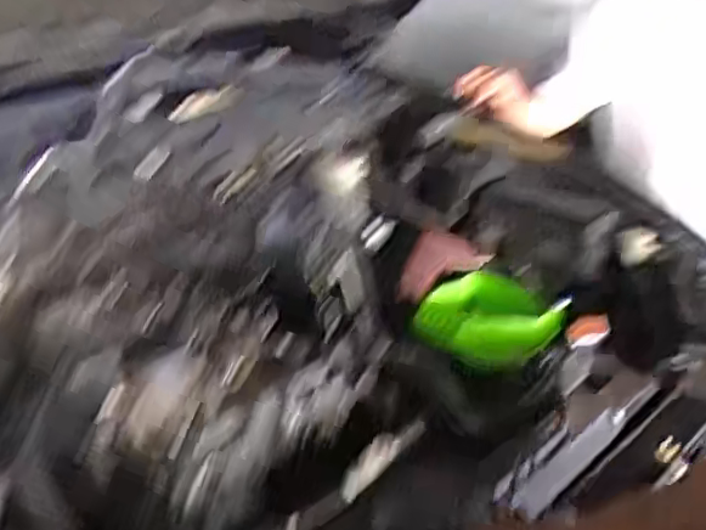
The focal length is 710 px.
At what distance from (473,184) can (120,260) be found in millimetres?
656

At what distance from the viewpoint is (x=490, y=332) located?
114.5 cm

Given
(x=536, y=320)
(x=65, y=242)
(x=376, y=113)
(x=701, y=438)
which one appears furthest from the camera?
(x=376, y=113)

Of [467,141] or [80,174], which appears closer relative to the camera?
[80,174]

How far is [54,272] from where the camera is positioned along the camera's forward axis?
101.7 cm

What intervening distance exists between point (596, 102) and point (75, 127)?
50.99 inches

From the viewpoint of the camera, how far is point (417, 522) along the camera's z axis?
668mm

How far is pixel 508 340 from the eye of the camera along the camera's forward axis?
114.7 cm

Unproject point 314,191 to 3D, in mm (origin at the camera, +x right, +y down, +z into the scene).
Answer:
(-75, -142, 1368)

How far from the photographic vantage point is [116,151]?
41.01 inches

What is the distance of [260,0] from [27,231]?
1.998ft

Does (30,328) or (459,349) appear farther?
(459,349)

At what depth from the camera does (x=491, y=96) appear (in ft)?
4.680

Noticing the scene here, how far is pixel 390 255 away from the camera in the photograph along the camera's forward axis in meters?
1.345

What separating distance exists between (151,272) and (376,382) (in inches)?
20.72

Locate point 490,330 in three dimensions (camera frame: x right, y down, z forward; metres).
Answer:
(0.223, 0.106, 1.145)

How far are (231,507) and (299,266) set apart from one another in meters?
0.552

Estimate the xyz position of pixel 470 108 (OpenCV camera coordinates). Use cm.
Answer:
(23.6, -31.3, 141.1)

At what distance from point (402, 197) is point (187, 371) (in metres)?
0.632

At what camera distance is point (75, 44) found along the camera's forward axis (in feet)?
3.226

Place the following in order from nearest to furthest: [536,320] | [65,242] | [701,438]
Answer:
[701,438] → [65,242] → [536,320]

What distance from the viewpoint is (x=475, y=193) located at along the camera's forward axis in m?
1.348

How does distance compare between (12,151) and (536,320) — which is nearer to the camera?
(12,151)
